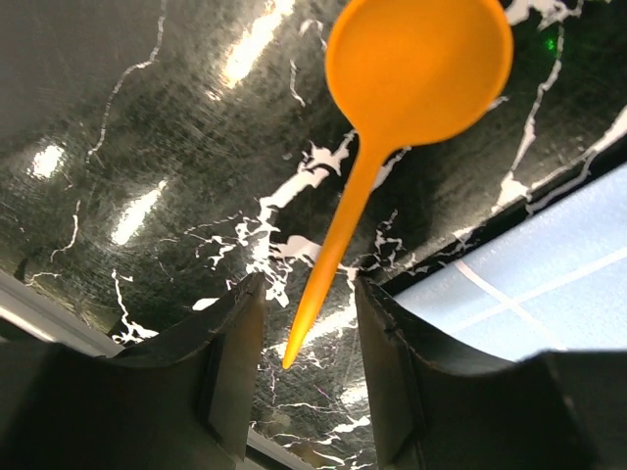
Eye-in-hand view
Given point column 46, row 298 and point column 57, row 57, return the one farther from the camera. Answer in a sentence. -> Checking point column 46, row 298 against point column 57, row 57, the farther from the camera turns out to be point column 46, row 298.
What's the camera's distance to point column 311, row 63? Answer in a sentence. -> The estimated depth of point column 311, row 63 from the camera is 105 mm.
Is point column 293, row 343 or point column 462, row 212 the nearer one? Answer in a sentence. -> Of point column 293, row 343 and point column 462, row 212, nearest the camera position is point column 462, row 212.
How far apart, point to point, are point column 46, row 298 and point column 392, row 21? Answer in a sentence. -> Taking depth into account, point column 46, row 298 and point column 392, row 21 are 229 mm apart.
how far away is point column 180, row 117 from the camera in this shot
Answer in a sentence. -> Looking through the camera, point column 180, row 117 is about 125 mm away.
depth of point column 392, row 21
Answer in a sentence. -> In camera coordinates, point column 392, row 21 has a depth of 87 mm.
How far apart, point to point, are point column 462, row 212 and point column 180, row 117? Answer in a sentence. -> Measured in 3D, the distance from point column 462, row 212 to point column 180, row 117 is 97 mm.
